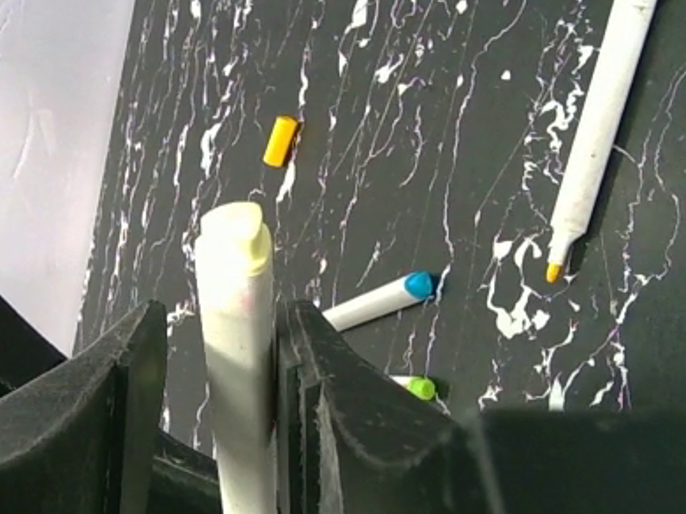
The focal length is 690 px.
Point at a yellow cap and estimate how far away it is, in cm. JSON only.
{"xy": [284, 129], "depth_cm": 42.9}
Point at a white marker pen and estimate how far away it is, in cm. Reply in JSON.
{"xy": [635, 0], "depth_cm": 23.5}
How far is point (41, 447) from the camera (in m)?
0.067
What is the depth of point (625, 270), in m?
0.236
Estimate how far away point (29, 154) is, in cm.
75.2
